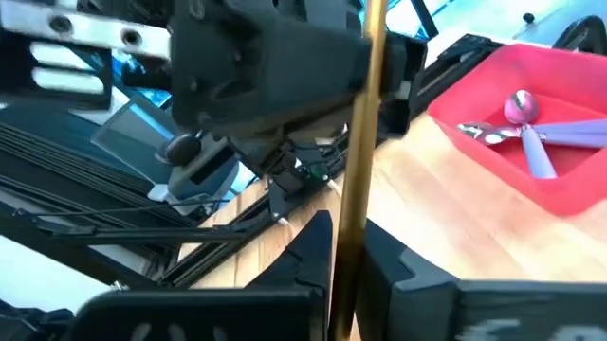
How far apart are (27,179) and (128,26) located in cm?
284.0

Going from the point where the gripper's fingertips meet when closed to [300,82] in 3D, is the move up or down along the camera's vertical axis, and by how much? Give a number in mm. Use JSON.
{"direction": "up", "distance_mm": 43}

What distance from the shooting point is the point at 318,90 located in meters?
0.082

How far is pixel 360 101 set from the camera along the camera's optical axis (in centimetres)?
7.7

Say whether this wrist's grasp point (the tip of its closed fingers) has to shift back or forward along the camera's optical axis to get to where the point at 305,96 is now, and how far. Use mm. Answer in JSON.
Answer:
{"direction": "back", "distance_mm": 24}

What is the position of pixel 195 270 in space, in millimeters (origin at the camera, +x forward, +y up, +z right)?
(591, -191, -220)

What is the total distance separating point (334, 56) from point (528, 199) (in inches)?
12.27

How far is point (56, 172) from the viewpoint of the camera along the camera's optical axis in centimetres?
223.8

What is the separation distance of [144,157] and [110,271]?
1.672 m

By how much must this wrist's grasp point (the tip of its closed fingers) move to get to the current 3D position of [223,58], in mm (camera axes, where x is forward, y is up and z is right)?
(5, 61, -43)

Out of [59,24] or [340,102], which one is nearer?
[340,102]

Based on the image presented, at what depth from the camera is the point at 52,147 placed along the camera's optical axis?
7.320ft

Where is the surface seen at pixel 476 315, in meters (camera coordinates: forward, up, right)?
(0.035, -0.017, 0.019)

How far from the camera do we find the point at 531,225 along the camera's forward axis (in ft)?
0.929

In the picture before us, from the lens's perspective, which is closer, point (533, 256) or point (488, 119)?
point (533, 256)

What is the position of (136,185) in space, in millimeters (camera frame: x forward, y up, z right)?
(2341, -105, -1330)

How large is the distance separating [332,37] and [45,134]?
290.1cm

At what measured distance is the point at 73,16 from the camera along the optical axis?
105 mm

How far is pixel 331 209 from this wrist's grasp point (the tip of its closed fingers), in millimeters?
375

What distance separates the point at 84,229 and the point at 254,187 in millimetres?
313

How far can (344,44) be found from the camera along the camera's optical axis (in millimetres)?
74

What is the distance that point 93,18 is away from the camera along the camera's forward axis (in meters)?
0.108

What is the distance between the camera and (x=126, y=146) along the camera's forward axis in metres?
1.976

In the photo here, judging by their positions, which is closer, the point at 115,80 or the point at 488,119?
the point at 115,80

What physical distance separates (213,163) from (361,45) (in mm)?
875

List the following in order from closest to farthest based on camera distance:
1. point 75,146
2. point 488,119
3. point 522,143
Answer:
1. point 522,143
2. point 488,119
3. point 75,146

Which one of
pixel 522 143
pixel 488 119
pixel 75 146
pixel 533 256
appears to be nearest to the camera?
pixel 533 256
